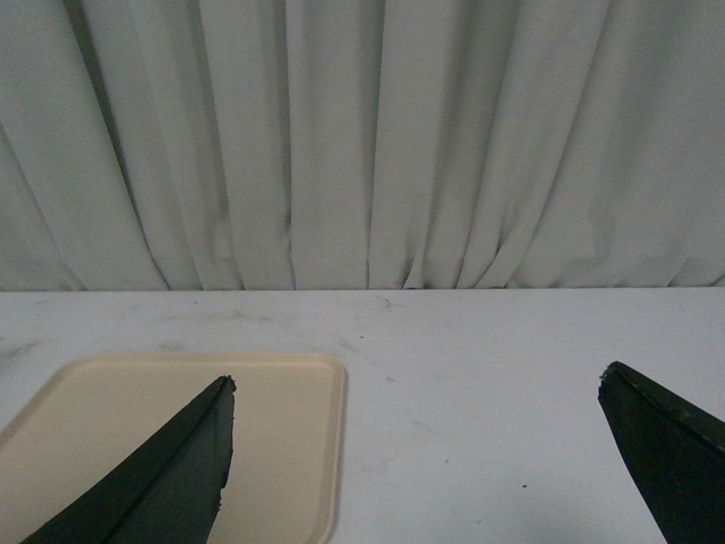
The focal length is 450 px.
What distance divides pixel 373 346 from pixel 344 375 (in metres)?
0.06

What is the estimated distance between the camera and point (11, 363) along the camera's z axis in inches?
20.06

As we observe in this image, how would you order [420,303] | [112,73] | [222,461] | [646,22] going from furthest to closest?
1. [420,303]
2. [112,73]
3. [646,22]
4. [222,461]

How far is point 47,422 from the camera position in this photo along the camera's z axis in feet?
1.40

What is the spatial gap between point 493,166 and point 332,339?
271 mm

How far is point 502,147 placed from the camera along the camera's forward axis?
0.49 metres

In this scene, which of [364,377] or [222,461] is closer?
[222,461]

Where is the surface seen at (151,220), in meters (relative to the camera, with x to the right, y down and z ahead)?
(-0.265, -0.071, 0.562)

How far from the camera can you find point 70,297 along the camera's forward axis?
0.63 metres

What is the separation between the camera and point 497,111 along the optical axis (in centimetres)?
47.2

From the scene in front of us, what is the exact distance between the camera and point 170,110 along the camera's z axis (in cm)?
46.5

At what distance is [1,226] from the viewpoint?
1.868ft

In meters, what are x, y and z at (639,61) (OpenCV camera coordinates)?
(0.280, -0.219, 0.452)

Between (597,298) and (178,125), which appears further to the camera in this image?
(597,298)

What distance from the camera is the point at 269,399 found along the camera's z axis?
450mm

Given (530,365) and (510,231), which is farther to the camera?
(510,231)

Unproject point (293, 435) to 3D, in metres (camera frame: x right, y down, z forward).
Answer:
(-0.063, 0.144, 0.410)

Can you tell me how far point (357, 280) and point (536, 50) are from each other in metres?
0.34

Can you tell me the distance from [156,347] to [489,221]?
425mm

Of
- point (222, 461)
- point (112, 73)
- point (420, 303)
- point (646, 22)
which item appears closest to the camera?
point (222, 461)

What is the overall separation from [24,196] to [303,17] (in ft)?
1.31

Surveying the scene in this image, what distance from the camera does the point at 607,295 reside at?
2.019 feet

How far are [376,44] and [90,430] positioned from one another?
0.47m
